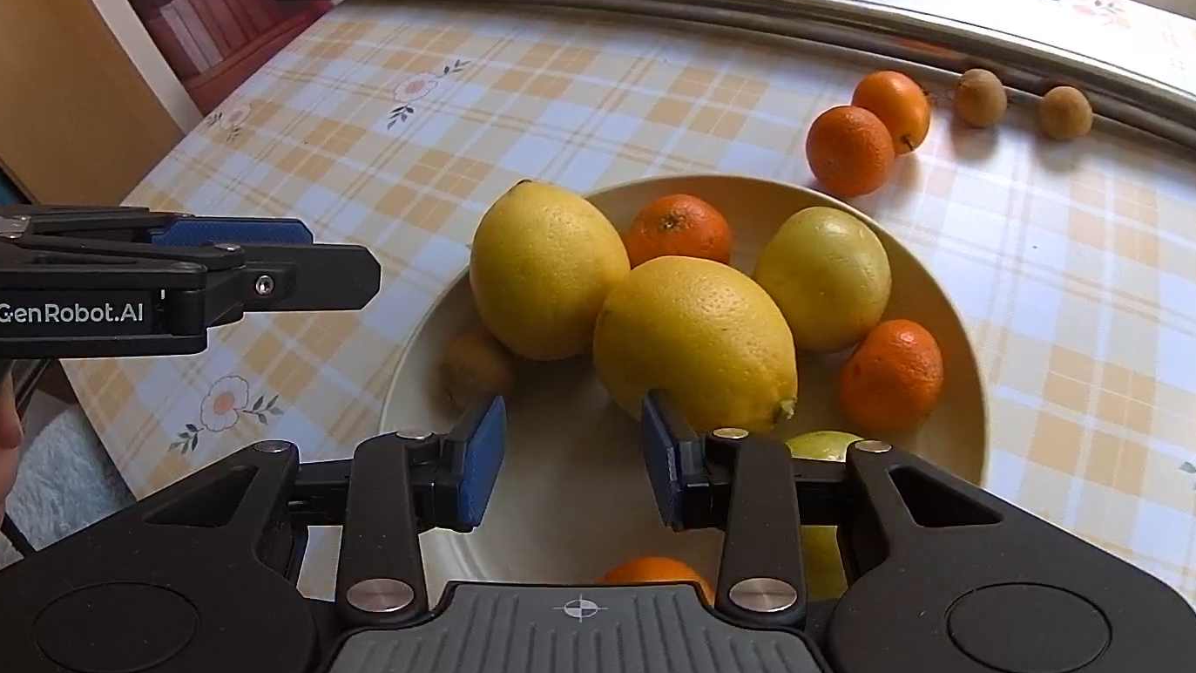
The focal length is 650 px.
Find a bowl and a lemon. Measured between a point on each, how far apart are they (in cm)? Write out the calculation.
Bowl: at (570, 510), depth ≈ 20.0 cm
Lemon: at (692, 329), depth ≈ 17.4 cm
Difference in the image plane ≈ 7.1 cm
Depth difference = 20.0 − 17.4 = 2.6 cm
Distance = √(difference in the image plane² + depth difference²) = √(7.1² + 2.6²) = 7.6 cm
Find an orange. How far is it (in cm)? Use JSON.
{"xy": [890, 380], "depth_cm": 17.3}
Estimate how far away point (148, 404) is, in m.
0.279
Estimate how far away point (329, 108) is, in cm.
41.1
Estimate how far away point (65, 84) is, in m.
0.862
